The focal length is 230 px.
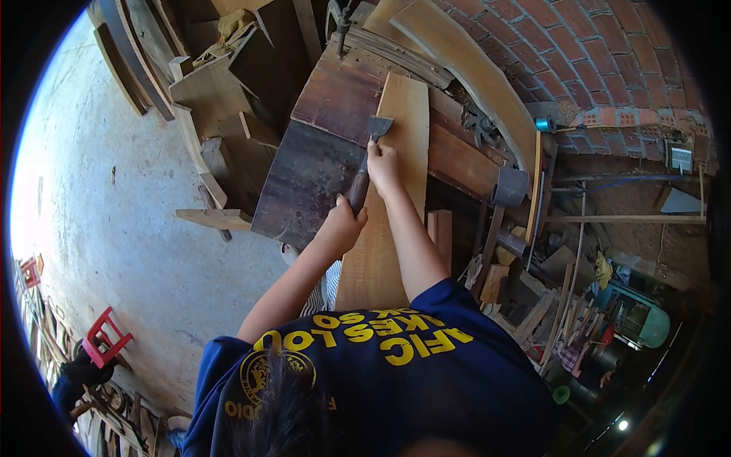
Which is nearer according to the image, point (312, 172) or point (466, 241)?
point (312, 172)

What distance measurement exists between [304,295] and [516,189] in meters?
0.602

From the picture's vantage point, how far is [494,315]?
1.606 meters

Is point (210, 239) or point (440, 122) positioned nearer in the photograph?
point (440, 122)

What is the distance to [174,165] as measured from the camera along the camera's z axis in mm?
982

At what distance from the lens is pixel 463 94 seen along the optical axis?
0.538 m

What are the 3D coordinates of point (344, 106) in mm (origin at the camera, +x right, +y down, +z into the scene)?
(-51, -273, 467)

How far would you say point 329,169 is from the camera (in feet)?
1.666

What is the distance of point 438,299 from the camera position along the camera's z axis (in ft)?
1.157

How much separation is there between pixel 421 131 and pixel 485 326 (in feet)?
1.402

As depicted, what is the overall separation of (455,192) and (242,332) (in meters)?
0.618

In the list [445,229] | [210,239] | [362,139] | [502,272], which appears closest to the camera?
[362,139]

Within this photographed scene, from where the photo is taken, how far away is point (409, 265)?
0.401 m

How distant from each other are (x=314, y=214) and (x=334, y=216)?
0.442 ft

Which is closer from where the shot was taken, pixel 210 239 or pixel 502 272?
pixel 502 272

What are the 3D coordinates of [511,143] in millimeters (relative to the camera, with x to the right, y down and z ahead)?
(389, -233, 518)

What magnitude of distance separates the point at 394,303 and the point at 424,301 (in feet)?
0.876

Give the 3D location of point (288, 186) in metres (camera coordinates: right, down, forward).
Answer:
(-0.176, -0.095, 0.491)

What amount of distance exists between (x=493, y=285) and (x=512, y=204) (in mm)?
264

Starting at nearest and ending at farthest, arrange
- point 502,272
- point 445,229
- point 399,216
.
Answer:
1. point 399,216
2. point 445,229
3. point 502,272

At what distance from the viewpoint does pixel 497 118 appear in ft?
1.597

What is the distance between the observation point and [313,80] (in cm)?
43.5

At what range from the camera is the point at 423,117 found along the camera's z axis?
49.1cm
